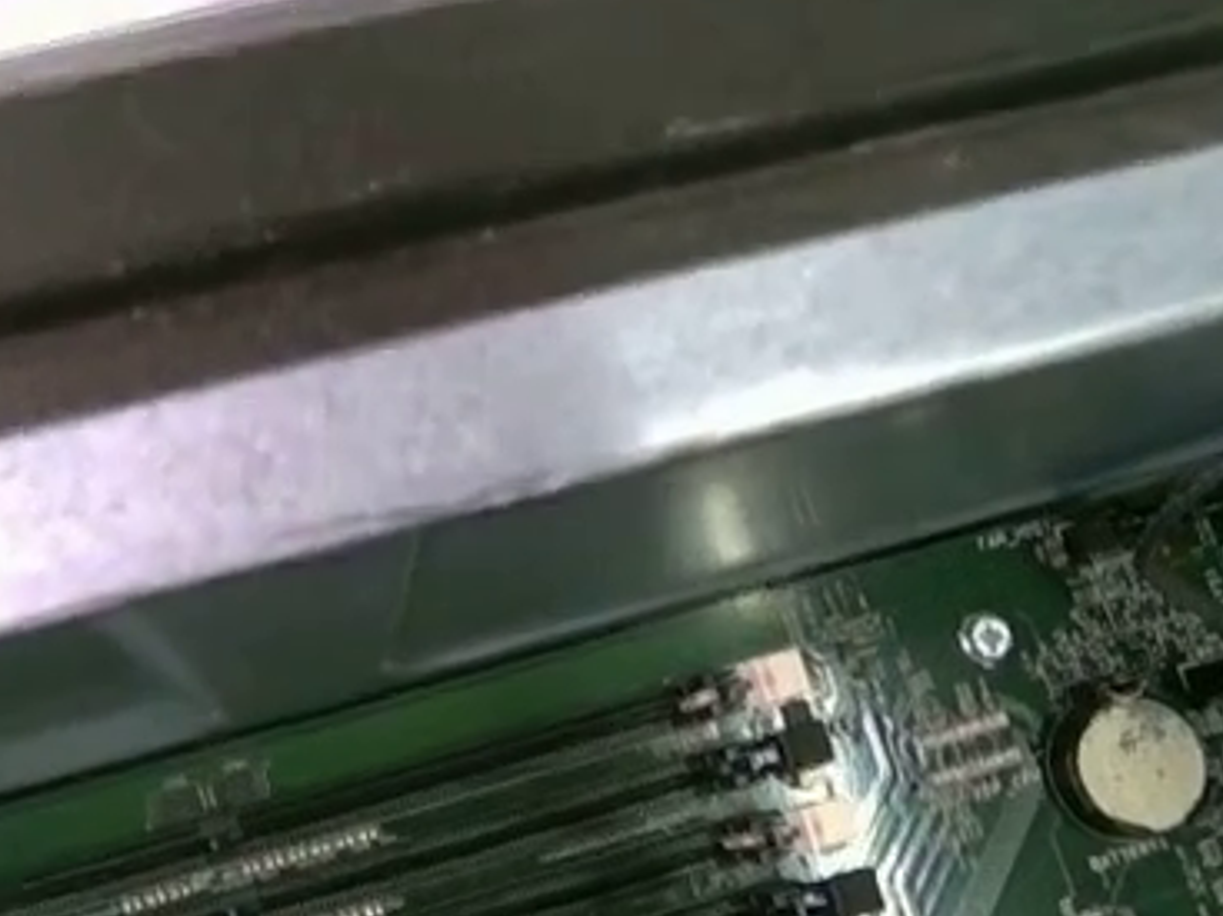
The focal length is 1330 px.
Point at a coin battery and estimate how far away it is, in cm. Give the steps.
Pixel: (1138, 761)
Endpoints: (1051, 764), (1208, 764)
Size in pixels = 1208 − 1051 = 157 px
Physical size ≈ 2.3 cm
Distance = focal length × physical size / size in pixels = 1330 × 2.3 / 157 = 19.5 cm
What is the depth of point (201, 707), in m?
0.172
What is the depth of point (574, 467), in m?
0.046
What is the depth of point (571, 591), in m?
0.160
